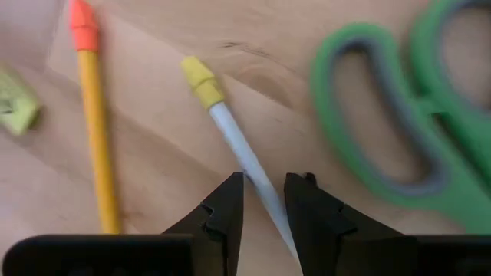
my fingertips and the orange-tipped yellow pencil, less than 24 cm apart?
A) Yes B) No
=> A) Yes
